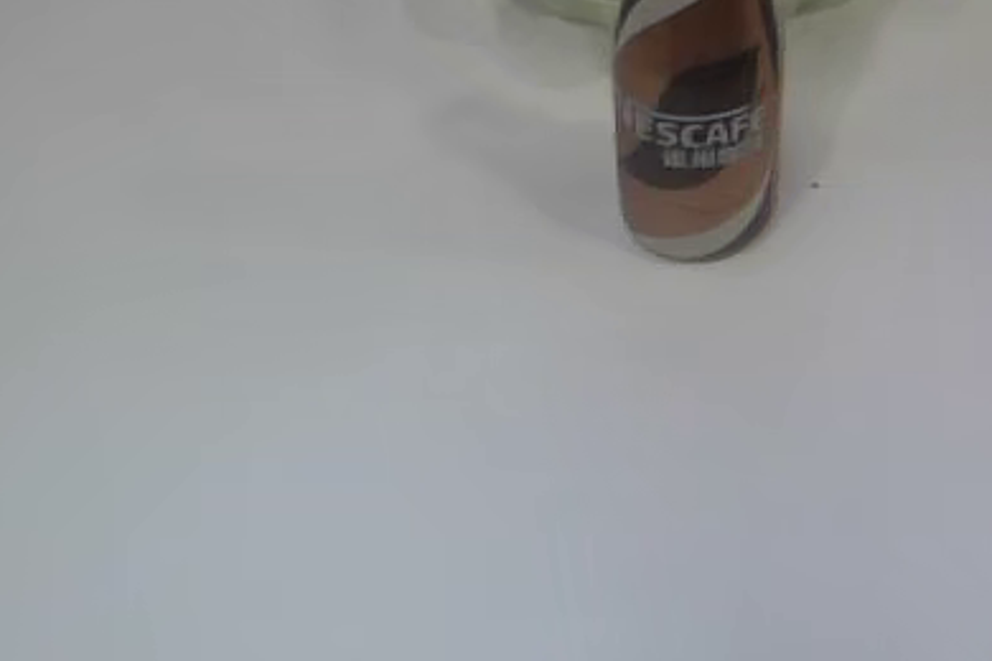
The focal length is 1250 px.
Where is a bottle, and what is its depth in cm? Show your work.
Position in the image: (698, 34)
Opposite edges: (614, 74), (779, 74)
Size in the image = 779 - 614 = 165 px
Physical size ≈ 5.3 cm
Distance = focal length × physical size / size in the image = 1250 × 5.3 / 165 = 40.2 cm
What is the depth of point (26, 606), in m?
0.399
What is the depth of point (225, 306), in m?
0.470
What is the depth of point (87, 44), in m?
0.581
